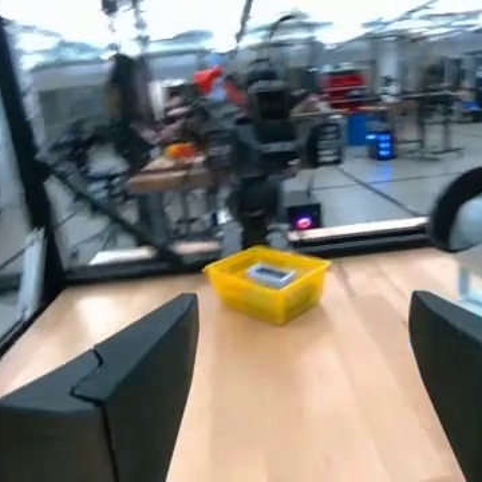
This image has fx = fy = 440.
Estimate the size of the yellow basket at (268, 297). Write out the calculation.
True size ≈ 17.1 cm
Edges: (203, 271), (320, 296)
Size in the image = sqrt((320 - 203)^2 + (296 - 271)^2) = 120 px
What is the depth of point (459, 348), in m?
0.082
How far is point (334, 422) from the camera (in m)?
0.392
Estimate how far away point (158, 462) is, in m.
0.080
